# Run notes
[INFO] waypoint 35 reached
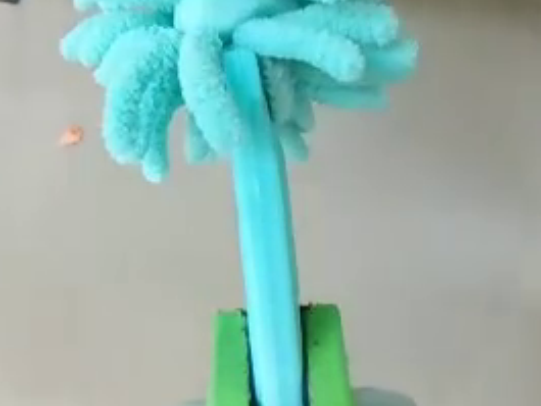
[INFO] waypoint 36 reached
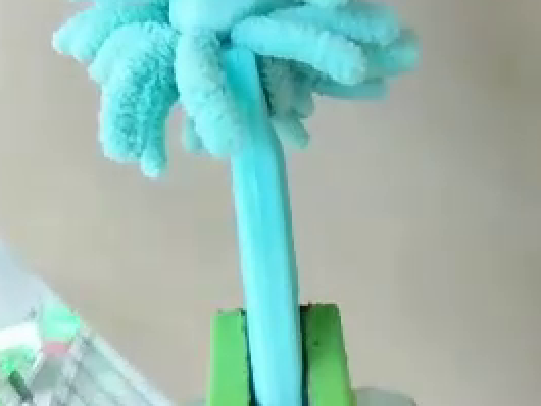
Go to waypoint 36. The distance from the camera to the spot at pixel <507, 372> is 32.7 centimeters.
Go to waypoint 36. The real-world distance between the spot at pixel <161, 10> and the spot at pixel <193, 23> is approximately 1.2 centimeters.
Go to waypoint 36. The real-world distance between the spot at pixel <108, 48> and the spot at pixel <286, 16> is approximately 3.5 centimeters.
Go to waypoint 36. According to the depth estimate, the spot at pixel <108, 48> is 13.6 centimeters from the camera.
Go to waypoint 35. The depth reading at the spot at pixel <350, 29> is 12.8 centimeters.
